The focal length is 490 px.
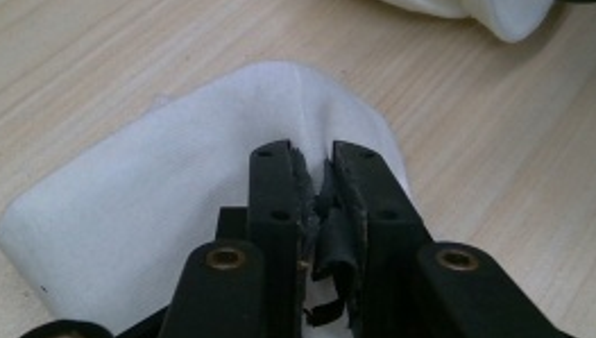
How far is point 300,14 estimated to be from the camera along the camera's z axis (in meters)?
0.16

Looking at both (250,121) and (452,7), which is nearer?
(250,121)

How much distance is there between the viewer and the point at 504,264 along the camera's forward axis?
0.13 meters

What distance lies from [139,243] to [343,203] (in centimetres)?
3.9

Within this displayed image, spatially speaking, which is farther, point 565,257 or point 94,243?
point 565,257

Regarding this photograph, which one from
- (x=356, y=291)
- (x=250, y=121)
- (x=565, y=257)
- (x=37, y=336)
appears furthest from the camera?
(x=565, y=257)

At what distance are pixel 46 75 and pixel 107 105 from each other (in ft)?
0.07

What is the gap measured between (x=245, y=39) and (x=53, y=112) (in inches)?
2.41

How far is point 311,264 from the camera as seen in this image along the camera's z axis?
8.3 centimetres

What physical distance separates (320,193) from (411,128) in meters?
0.06

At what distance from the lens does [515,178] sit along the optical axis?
0.14 metres

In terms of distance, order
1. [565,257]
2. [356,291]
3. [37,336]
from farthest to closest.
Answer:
[565,257] → [356,291] → [37,336]

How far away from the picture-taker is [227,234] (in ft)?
0.27

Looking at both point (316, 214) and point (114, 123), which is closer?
point (316, 214)

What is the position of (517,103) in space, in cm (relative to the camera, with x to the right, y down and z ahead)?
(6.7, -2.0, 15.3)

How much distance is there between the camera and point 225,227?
0.08 meters

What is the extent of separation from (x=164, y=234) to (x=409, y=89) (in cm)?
9.0

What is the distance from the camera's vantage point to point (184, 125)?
9.8cm

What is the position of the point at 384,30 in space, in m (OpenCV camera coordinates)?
(0.028, -0.045, 0.160)

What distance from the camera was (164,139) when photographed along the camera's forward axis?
0.318ft

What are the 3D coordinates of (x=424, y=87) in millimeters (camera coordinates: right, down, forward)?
(38, -25, 152)

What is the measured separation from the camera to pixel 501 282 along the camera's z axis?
68 mm

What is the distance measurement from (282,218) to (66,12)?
0.381 feet
